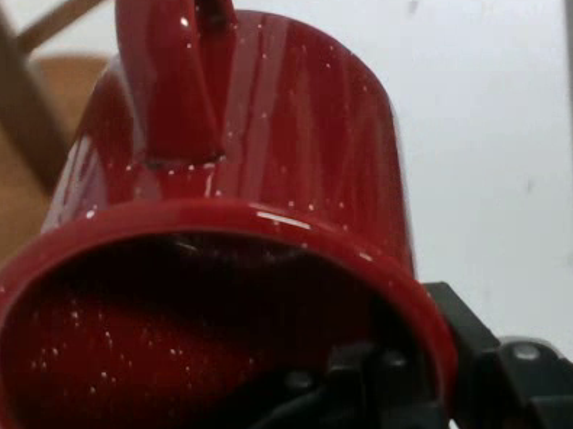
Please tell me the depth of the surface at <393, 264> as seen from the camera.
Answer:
149 mm
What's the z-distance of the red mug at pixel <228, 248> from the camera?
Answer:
238 mm
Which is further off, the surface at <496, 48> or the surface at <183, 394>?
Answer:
the surface at <496, 48>
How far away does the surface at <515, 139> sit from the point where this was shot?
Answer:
492 mm
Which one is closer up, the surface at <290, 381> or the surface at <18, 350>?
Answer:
the surface at <290, 381>
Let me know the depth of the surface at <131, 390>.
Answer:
204 mm
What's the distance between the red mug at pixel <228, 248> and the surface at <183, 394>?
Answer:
45 mm
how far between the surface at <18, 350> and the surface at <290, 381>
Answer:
63 mm
